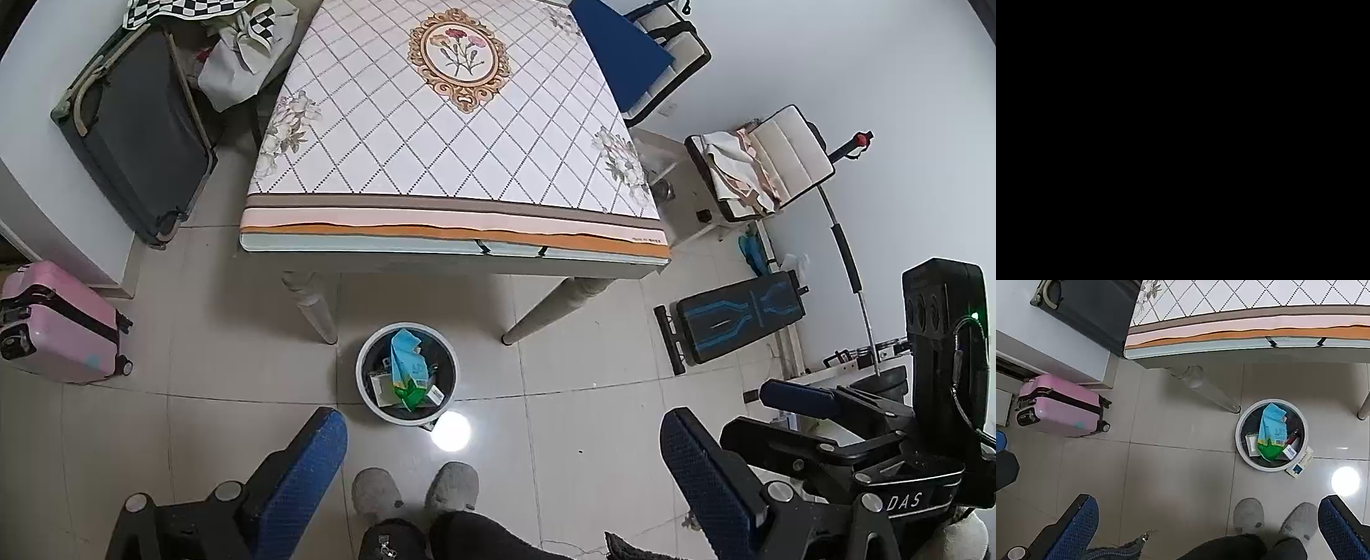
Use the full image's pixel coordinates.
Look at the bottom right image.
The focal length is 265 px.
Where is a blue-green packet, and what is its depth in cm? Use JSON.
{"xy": [1272, 425], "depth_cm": 91.1}
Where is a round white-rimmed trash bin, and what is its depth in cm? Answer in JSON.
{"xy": [1239, 434], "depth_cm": 95.7}
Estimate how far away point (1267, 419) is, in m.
0.919
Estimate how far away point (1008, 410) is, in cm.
207.6
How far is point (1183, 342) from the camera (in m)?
0.541
